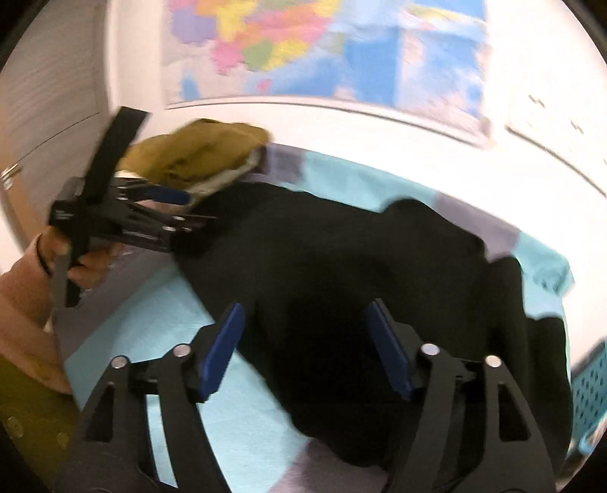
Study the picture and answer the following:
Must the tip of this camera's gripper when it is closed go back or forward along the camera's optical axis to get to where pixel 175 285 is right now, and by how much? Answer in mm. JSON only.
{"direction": "forward", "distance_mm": 144}

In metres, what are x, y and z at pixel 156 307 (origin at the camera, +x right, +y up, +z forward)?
(-0.187, -0.074, 0.245)

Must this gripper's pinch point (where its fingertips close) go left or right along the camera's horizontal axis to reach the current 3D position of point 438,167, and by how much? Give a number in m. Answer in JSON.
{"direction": "right", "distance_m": 0.226}

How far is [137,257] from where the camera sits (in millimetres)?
311

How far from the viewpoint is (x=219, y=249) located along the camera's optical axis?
0.806 feet

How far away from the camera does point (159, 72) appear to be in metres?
0.570

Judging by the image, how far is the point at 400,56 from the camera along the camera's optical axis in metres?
0.257

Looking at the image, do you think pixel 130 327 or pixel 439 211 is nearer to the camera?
pixel 130 327

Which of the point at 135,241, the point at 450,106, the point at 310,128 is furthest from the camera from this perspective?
the point at 310,128

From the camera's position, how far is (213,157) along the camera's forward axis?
36.9 cm

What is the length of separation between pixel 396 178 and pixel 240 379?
15.49 inches

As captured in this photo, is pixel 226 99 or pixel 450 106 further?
pixel 226 99

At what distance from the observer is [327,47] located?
0.302 metres

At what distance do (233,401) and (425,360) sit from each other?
0.608 ft

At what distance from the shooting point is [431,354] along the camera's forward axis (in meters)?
0.067

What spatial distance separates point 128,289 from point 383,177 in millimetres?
462

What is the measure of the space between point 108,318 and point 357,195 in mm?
466

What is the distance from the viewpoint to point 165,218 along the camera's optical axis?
0.616 ft

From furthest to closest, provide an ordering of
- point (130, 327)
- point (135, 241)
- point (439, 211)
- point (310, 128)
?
point (310, 128) → point (439, 211) → point (130, 327) → point (135, 241)

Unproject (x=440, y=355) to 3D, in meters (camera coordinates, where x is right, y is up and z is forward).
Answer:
(0.047, -0.037, 0.066)

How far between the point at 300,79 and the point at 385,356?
0.455 metres

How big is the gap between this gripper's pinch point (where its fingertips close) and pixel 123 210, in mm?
177

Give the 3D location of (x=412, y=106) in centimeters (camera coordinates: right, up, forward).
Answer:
(17.5, 23.0, 30.1)

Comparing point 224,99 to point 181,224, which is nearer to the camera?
point 181,224

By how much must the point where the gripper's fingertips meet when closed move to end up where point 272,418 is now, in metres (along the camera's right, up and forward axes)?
(-0.030, -0.115, 0.038)

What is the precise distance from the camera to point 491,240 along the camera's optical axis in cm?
31.5

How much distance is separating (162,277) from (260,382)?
7.86 inches
